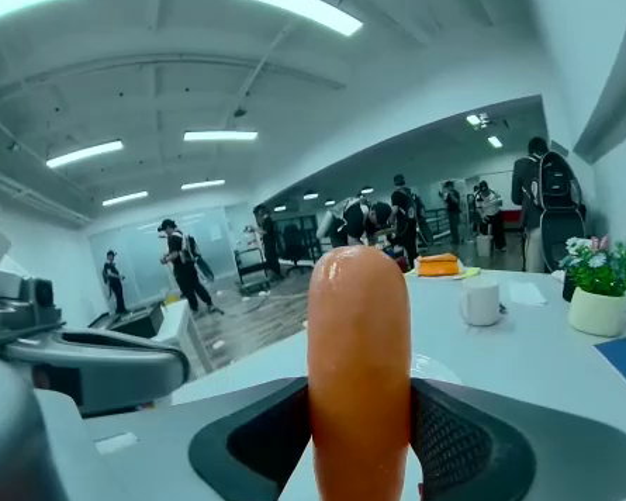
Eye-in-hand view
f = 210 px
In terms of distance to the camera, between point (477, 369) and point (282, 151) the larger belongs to point (282, 151).
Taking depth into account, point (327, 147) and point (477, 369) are 3.99 metres apart.
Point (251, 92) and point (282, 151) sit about 1.73 metres from each other.
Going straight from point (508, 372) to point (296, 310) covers 2.52 metres.
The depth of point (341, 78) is 2.87 metres.
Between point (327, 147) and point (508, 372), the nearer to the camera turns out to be point (508, 372).
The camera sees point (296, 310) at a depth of 2.60 metres.
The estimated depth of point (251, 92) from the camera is 3.11 metres.
